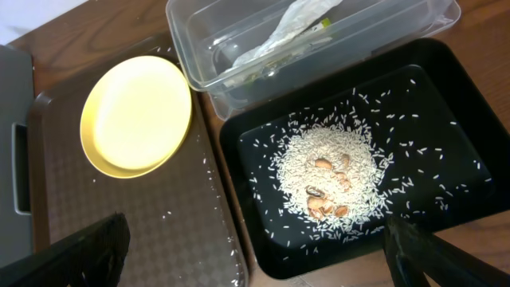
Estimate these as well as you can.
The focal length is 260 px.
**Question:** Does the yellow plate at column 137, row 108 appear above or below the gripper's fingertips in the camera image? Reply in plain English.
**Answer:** In the camera image, the yellow plate at column 137, row 108 is above the gripper's fingertips.

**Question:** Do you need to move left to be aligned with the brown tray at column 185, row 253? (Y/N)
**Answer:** Y

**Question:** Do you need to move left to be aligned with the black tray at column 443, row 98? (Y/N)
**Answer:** N

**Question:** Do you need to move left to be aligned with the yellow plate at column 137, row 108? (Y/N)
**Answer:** Y

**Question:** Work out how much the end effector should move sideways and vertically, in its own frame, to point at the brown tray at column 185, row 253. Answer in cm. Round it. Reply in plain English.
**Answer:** In the end effector's frame, pointing the fingers straight at the brown tray at column 185, row 253 calls for a shift of 9 centimeters left and 19 centimeters down.

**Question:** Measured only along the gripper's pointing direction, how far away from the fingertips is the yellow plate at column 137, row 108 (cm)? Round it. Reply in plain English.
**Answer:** In the gripper's forward direction, the gap from the tips to the yellow plate at column 137, row 108 measures 30 centimeters.

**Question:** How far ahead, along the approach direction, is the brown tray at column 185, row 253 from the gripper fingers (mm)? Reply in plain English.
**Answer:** For the fingertips to be even with the brown tray at column 185, row 253, the arm must advance 166 millimeters.

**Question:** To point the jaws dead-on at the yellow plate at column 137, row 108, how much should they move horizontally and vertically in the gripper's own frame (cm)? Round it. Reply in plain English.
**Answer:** Aligning the claw with the yellow plate at column 137, row 108 in the gripper's frame takes 18 centimeters left and 4 centimeters down.

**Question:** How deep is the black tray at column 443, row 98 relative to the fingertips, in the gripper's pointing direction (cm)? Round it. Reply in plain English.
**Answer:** Along the tool axis, the black tray at column 443, row 98 sits beyond the tool tip by 22 centimeters.

